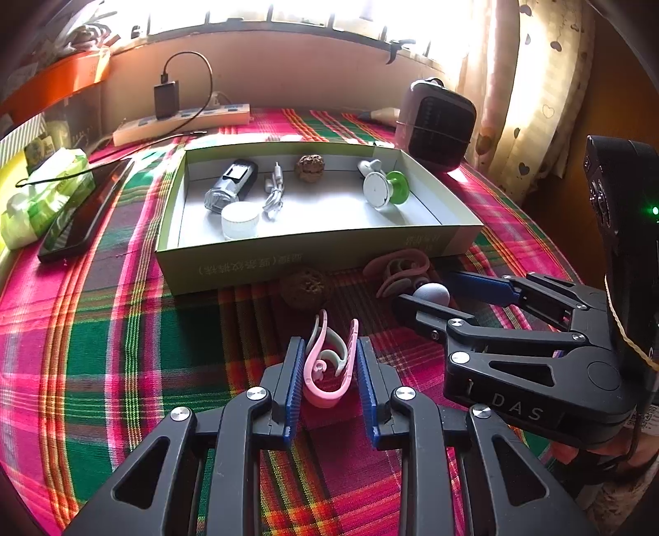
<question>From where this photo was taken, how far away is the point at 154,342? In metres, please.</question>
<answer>0.112</answer>
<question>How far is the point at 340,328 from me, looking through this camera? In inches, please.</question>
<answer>5.6</answer>
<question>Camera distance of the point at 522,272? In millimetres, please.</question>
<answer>221</answer>
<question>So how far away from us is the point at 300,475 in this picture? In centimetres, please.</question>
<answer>8.8</answer>
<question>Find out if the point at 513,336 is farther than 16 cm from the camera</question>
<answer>no</answer>
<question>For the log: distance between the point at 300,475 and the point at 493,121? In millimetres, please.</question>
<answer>637</answer>
